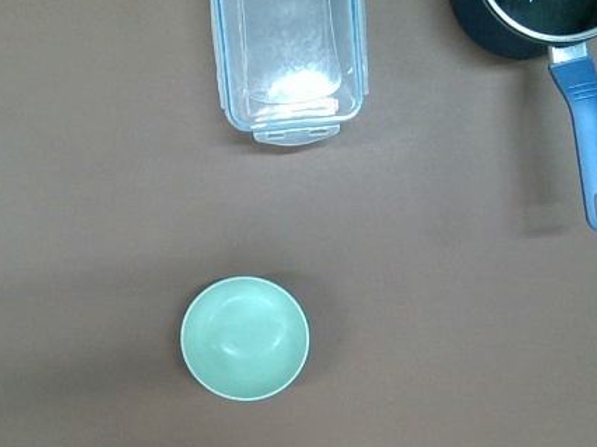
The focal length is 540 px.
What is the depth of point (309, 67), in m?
0.533
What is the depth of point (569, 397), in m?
0.632
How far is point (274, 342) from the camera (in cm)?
61.2
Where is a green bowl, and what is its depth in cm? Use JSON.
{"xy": [245, 338], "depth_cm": 61.3}
